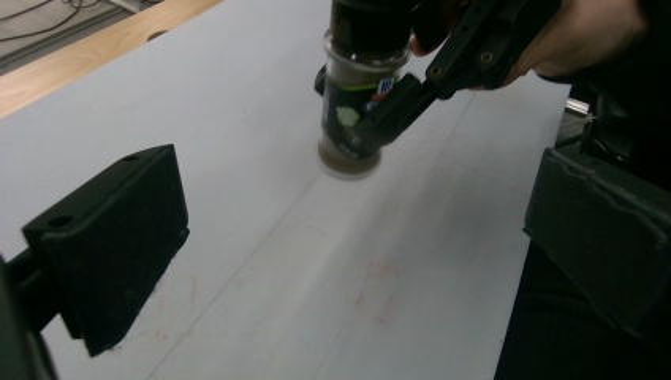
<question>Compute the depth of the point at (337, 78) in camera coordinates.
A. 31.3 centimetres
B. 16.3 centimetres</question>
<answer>B.</answer>
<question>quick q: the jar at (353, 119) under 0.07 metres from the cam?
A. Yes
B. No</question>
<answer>B.</answer>
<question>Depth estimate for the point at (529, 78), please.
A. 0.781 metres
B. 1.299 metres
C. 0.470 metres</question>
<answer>C.</answer>
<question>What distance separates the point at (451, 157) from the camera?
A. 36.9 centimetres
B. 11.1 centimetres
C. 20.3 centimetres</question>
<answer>A.</answer>
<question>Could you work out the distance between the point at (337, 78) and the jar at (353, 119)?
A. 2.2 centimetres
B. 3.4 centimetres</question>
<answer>A.</answer>
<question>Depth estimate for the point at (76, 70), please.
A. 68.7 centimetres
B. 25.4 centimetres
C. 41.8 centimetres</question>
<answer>C.</answer>
